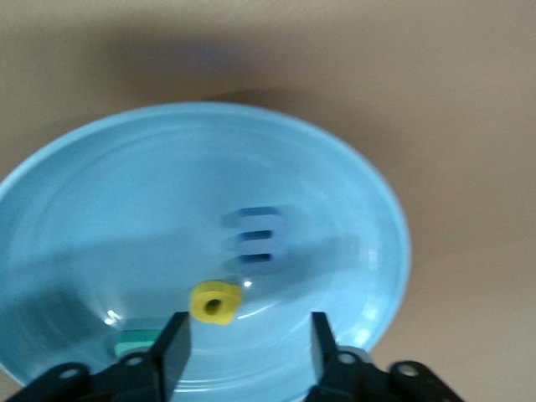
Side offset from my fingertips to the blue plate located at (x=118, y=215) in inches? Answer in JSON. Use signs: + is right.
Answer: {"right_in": -2.3}
